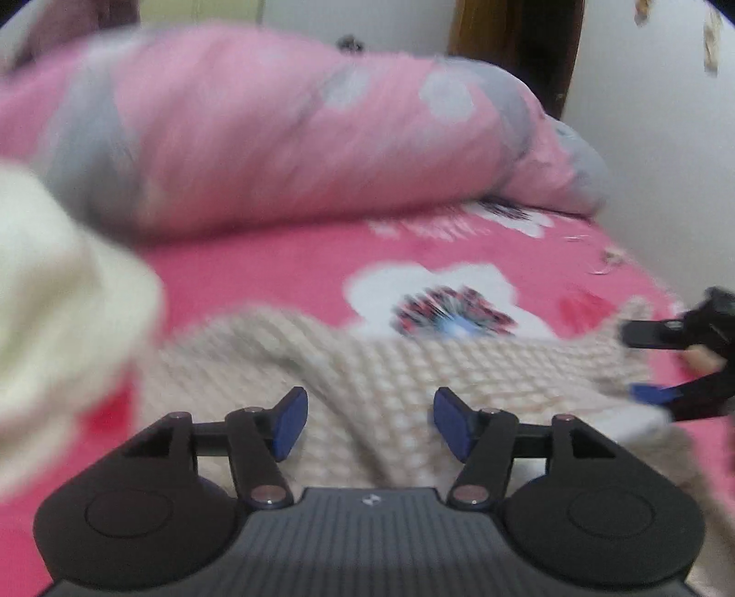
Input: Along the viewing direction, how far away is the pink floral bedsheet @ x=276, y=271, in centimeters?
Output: 36.3 centimeters
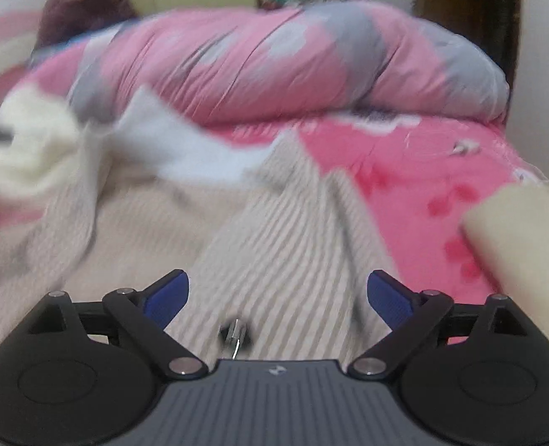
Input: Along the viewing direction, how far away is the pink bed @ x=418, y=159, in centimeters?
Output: 51.5 centimeters
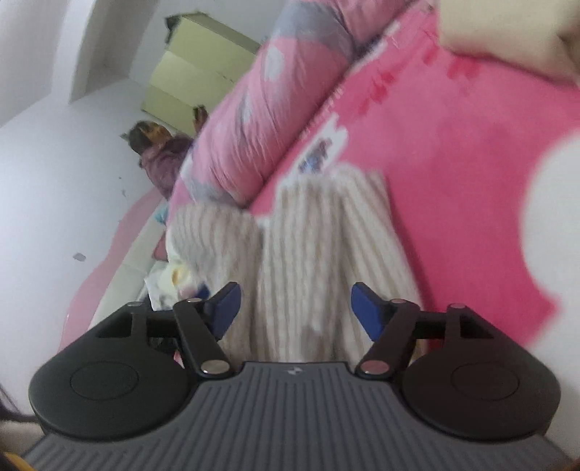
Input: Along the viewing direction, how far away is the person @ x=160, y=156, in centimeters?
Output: 115.5 centimeters
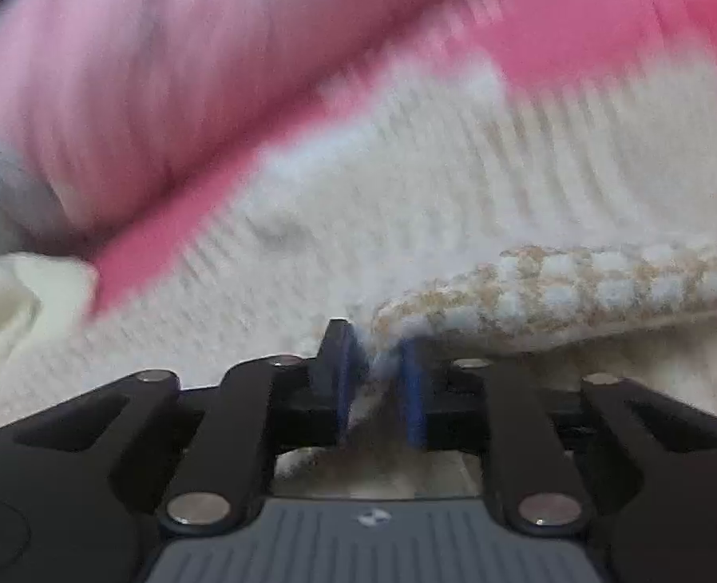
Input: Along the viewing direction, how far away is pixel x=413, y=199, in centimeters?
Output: 27.4 centimeters
